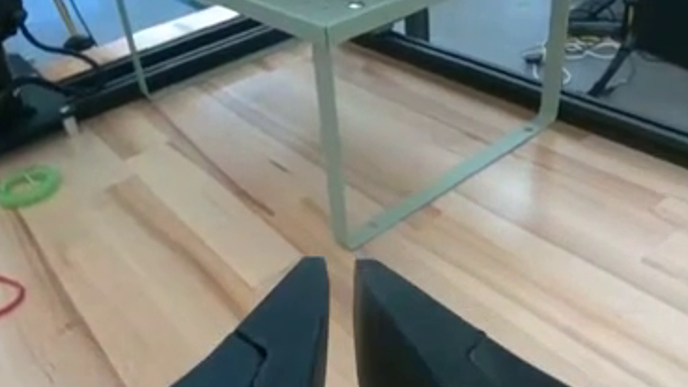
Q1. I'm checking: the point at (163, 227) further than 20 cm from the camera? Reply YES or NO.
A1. YES.

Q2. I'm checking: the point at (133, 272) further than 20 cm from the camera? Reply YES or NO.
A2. YES.

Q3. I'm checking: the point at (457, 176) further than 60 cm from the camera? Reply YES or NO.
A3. NO.

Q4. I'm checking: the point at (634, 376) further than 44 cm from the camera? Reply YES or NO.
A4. NO.

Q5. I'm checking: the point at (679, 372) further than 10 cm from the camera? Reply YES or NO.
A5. YES.

